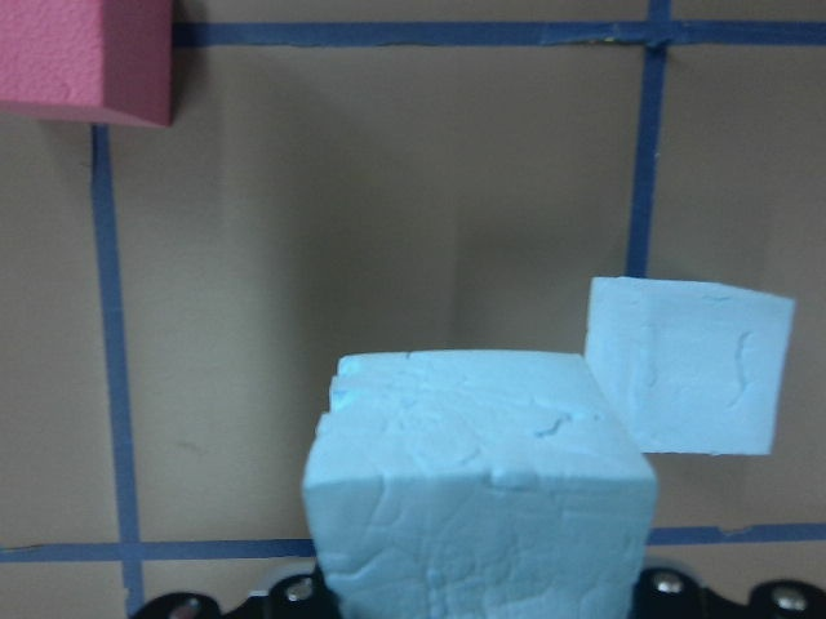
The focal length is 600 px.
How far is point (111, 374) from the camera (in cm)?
27.8
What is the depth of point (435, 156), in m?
0.27
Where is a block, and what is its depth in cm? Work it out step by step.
Location: (687, 355)
Endpoints: (682, 451), (692, 281)
Apparent size = sqrt((692 - 682)^2 + (451 - 281)^2) = 170 px
Physical size ≈ 6.5 cm
Distance from the camera = focal length * physical size / apparent size = 600 * 6.5 / 170 = 22.9 cm
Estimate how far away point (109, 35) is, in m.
0.20
